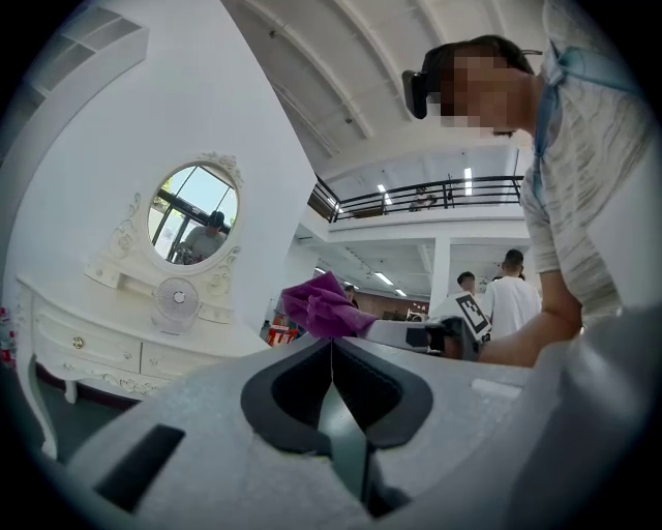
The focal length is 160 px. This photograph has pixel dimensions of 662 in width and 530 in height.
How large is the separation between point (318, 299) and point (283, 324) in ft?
3.56

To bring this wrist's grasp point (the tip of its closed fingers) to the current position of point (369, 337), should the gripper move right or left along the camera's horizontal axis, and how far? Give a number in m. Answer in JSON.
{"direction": "right", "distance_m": 0.030}

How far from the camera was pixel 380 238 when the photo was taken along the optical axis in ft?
9.10

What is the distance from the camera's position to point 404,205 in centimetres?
295.3

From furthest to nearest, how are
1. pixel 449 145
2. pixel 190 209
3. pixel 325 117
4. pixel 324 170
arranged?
pixel 324 170, pixel 325 117, pixel 449 145, pixel 190 209

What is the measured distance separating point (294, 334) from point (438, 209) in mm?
2674

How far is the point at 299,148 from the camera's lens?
115.1 centimetres

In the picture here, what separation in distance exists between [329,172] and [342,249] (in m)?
2.81

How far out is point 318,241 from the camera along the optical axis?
12.413ft

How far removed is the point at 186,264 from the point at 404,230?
110.07 inches

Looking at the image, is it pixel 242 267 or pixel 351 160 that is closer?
pixel 242 267

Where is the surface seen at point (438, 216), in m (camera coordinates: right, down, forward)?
(1.680, -0.714, 2.158)

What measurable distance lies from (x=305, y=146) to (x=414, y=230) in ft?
16.44

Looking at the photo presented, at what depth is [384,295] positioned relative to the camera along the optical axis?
17.362 feet

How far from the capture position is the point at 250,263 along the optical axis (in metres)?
0.91

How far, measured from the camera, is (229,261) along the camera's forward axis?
79.6 cm

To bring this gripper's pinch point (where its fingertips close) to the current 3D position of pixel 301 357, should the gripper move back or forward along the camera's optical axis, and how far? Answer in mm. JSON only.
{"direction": "back", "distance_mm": 34}

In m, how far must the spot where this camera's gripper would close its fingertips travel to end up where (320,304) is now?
0.04

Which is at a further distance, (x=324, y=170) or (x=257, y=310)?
(x=324, y=170)

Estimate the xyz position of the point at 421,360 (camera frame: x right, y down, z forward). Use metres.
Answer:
(0.045, 0.050, 0.066)

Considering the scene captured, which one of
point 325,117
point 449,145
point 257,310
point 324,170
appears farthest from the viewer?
point 324,170

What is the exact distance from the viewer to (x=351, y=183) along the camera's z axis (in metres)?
4.85

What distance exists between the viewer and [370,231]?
2.96 meters

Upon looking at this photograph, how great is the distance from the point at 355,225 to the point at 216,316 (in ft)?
9.70

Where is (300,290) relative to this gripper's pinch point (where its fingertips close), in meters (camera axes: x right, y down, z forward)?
(-0.040, -0.025, 0.045)

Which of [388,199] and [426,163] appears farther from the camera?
[426,163]

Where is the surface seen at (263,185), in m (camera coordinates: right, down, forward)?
(-0.452, -0.502, 0.927)
